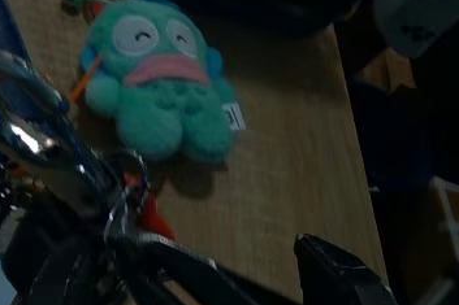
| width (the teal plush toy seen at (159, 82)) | 9.5 centimeters. |
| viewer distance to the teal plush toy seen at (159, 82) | 25.3 centimeters. |
